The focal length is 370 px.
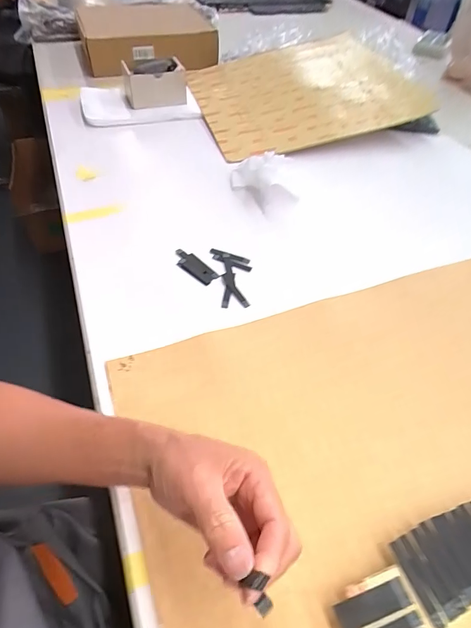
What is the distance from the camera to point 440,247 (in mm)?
786

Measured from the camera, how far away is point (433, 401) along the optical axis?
39.8cm

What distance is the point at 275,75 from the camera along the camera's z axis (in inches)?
31.81

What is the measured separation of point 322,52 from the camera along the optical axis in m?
0.847

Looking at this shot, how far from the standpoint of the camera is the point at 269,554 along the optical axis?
210 millimetres

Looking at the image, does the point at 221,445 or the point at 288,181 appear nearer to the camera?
the point at 221,445

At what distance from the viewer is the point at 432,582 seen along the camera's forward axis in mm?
292

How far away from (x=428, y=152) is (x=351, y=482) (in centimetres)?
67.3

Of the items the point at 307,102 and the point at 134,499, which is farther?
the point at 307,102

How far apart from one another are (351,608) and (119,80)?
0.952 m

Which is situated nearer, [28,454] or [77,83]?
[28,454]

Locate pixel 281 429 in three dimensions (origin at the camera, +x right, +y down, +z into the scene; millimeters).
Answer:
(47, 118, 382)

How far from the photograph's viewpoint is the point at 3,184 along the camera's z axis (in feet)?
5.498

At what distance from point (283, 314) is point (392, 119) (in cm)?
50.6

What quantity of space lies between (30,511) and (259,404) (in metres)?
0.314

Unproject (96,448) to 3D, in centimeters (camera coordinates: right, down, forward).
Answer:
(-10.7, 10.4, 28.7)

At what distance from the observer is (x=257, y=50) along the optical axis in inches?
35.67

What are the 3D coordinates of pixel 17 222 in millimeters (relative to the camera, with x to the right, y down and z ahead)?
(-872, -366, 1488)

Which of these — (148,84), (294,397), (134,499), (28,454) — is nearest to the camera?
(28,454)

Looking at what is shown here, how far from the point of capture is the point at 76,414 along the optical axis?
314mm

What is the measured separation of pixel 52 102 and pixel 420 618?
0.988 meters

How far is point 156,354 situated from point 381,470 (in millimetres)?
262

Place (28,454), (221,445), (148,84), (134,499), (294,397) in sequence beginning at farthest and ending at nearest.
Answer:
(148,84) → (294,397) → (134,499) → (28,454) → (221,445)
